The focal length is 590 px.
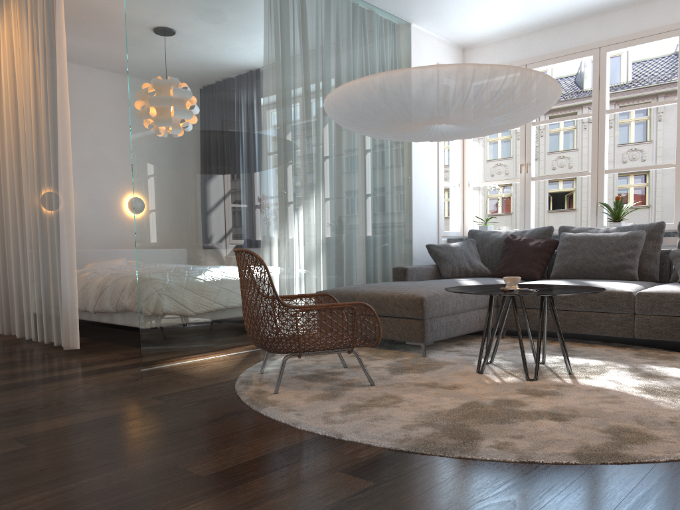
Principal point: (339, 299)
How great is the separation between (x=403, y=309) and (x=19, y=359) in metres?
2.61

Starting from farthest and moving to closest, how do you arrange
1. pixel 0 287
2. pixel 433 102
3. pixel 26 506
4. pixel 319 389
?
pixel 0 287
pixel 433 102
pixel 319 389
pixel 26 506

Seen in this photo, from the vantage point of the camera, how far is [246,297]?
9.58 ft

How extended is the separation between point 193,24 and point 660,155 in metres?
59.5

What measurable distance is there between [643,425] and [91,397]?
97.3 inches

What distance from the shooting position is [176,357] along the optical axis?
146 inches

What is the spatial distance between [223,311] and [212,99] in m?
1.39

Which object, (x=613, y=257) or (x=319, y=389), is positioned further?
(x=613, y=257)

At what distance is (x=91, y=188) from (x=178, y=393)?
14.8ft

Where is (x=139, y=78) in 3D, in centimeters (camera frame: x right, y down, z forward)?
(-118, -130, 344)

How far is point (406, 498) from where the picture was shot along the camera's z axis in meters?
1.65

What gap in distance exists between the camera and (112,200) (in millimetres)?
6791

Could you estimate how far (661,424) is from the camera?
7.45ft

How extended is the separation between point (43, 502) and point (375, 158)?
407cm

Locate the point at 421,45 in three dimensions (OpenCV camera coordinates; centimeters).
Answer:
(77, -241, 558)

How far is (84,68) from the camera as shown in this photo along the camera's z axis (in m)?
6.49

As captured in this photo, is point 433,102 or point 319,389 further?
point 433,102

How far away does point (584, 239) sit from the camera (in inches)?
186

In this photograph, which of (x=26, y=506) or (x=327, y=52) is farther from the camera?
(x=327, y=52)

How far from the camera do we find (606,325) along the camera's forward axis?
3.93 m

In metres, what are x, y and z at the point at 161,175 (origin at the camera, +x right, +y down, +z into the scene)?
(-1.09, -0.75, 3.58)

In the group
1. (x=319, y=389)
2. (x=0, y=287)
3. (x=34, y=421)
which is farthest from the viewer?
(x=0, y=287)

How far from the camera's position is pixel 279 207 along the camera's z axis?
4316mm
